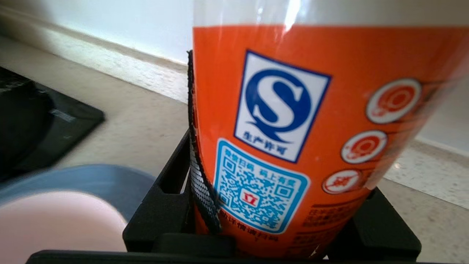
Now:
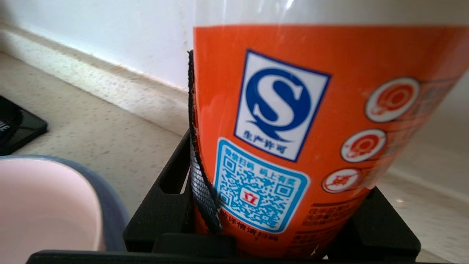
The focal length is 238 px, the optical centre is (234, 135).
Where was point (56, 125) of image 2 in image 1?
[113, 114]
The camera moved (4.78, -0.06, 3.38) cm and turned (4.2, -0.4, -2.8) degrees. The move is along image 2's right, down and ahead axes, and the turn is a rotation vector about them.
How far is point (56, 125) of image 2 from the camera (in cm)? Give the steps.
Match in image 1: (113, 114)
Lens distortion: small
Without the rotation = (113, 114) rotated by (-4.2, 0.4, 2.8) degrees = (116, 126)
Shift in x = 116 - 56 = 60 px
Pixels from centre = 116 - 234 = -118 px
Depth = (focal length × move right - pixels from centre × move ahead) / shift = (238 × 4.78 - (-118) × 3.38) / 60 = (1137.64 - (-398.84)) / 60 = 1536.48 / 60 = 25.6 cm
